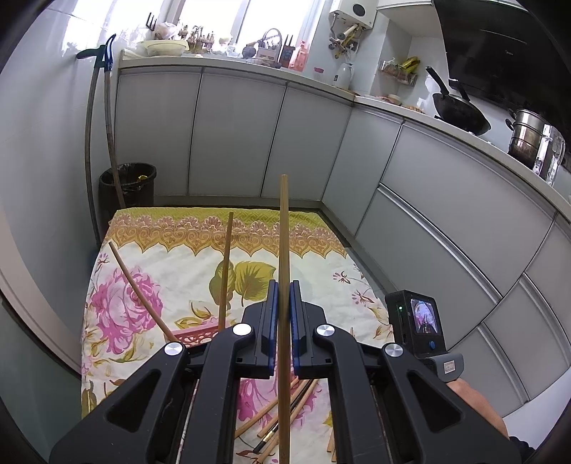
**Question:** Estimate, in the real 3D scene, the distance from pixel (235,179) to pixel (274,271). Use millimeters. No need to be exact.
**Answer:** About 765 mm

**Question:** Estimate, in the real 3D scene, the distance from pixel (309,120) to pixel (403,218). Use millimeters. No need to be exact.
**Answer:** About 660 mm

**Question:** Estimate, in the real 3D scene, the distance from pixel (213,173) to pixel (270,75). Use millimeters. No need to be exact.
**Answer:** About 550 mm

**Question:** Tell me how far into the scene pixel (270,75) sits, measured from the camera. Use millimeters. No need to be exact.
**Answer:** About 805 mm

